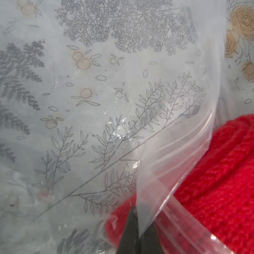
How far apart are the scarf seen at (242, 178) and the spot at (43, 119) in real space, point to point?

0.150 meters

What distance separates the spot at (151, 236) from the camera?

0.068 meters

Need to know how much deeper the spot at (151, 32) is than the scarf seen at (242, 178).

0.041 meters

What's the z-distance of the spot at (59, 110) from the camera?

0.118 meters

How far into the scene is the spot at (43, 119), counting from the camera?

0.116 meters

From the viewpoint of this shot, is the spot at (166, 119) under 0.22 meters away?

Yep

Tell me the distance from the camera to the spot at (128, 184).

0.115 meters

Let me know whether the spot at (135, 153) is farther from the camera than 0.2 meters.

Nope

